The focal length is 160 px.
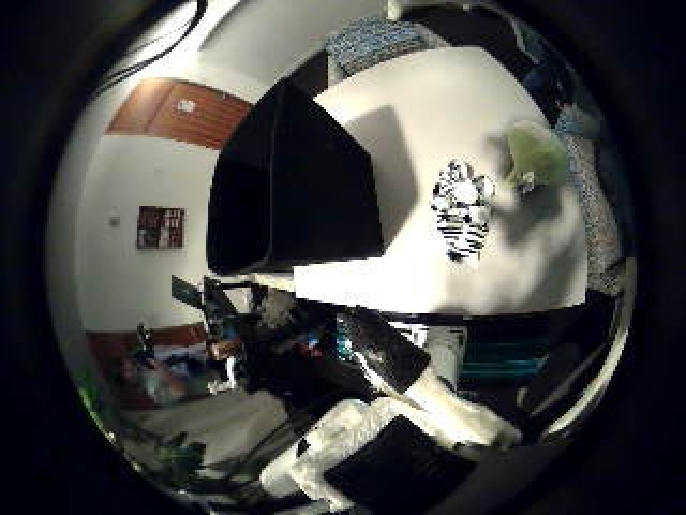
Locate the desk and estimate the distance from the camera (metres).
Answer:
(429,119), 0.281 metres

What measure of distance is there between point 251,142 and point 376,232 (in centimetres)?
34.6

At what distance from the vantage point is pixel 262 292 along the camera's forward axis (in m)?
2.375

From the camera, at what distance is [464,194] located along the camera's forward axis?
216 millimetres

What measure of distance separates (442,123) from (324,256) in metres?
0.408

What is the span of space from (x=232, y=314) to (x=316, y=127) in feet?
3.493

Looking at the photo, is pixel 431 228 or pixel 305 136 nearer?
pixel 305 136

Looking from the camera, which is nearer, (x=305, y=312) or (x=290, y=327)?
(x=290, y=327)

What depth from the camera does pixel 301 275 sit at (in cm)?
52.3

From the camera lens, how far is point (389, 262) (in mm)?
355

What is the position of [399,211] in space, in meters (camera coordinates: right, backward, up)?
(0.133, -0.341, 0.094)

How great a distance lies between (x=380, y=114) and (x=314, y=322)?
1.152 meters

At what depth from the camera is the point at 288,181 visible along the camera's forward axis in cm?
15.2

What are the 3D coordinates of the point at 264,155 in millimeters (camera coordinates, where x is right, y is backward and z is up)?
(-189, -342, 246)

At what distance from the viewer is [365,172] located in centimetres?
33.2

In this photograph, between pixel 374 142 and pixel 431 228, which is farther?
pixel 374 142

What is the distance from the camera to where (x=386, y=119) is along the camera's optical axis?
1.132 ft

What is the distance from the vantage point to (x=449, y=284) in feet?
0.916
